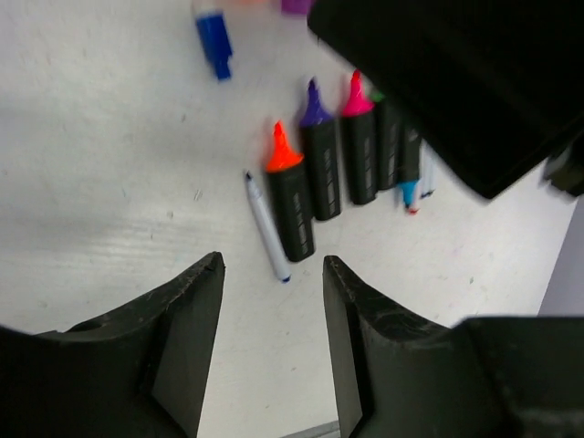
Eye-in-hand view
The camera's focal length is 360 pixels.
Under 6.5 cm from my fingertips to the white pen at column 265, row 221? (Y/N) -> N
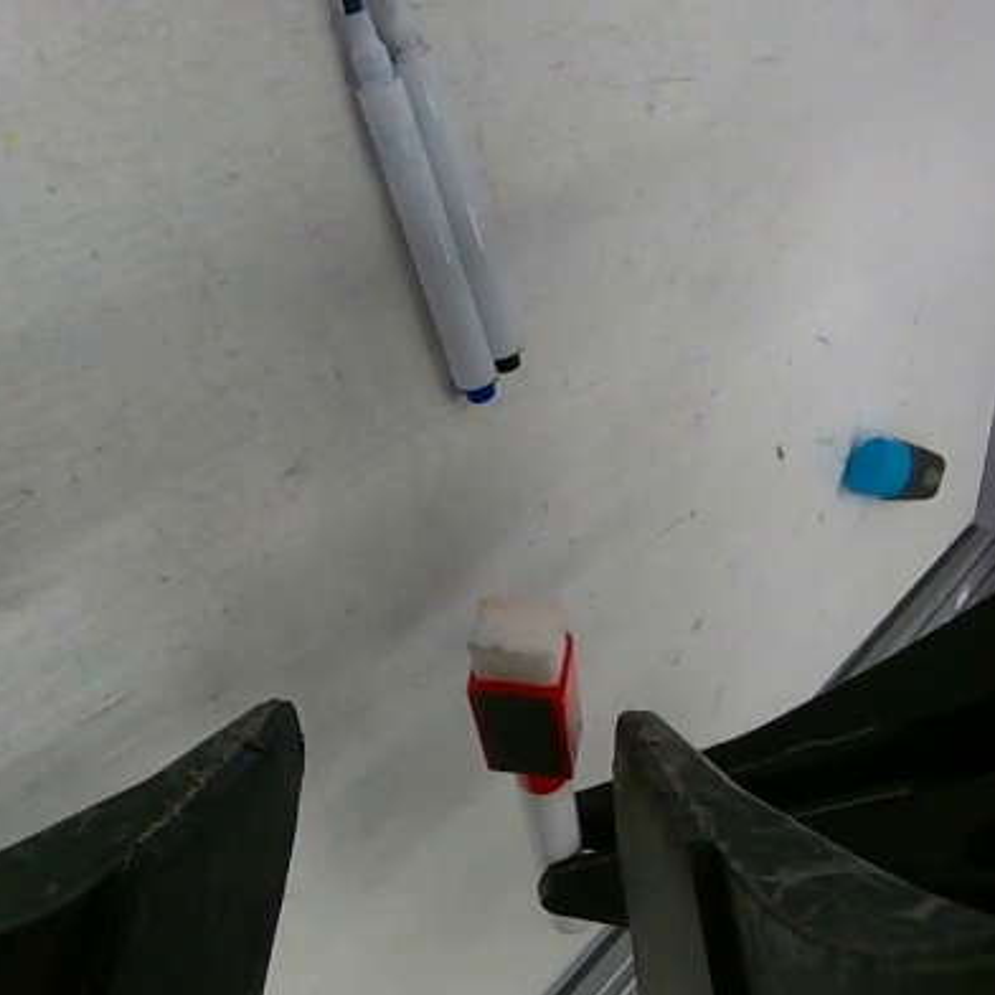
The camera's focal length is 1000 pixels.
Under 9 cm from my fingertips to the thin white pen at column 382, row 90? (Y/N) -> N
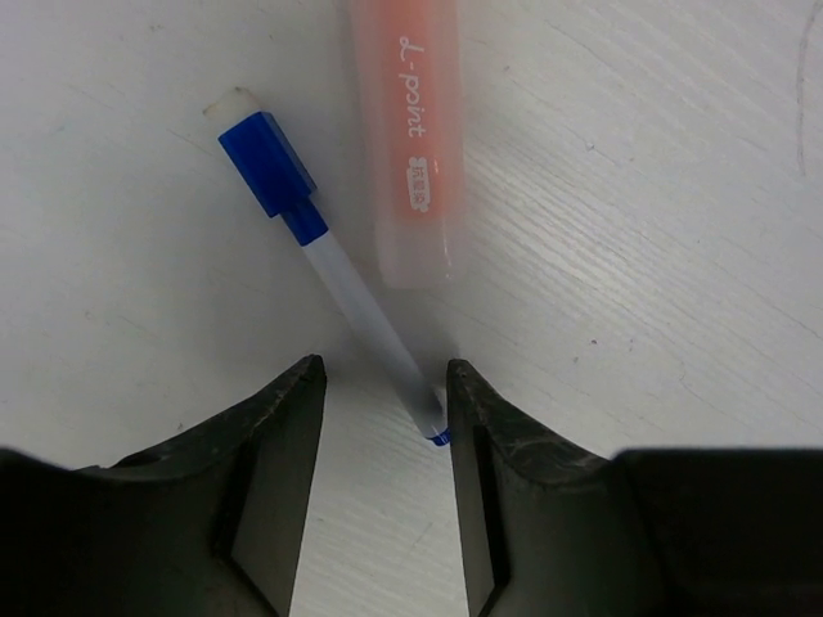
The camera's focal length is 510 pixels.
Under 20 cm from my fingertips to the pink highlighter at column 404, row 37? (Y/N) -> Y
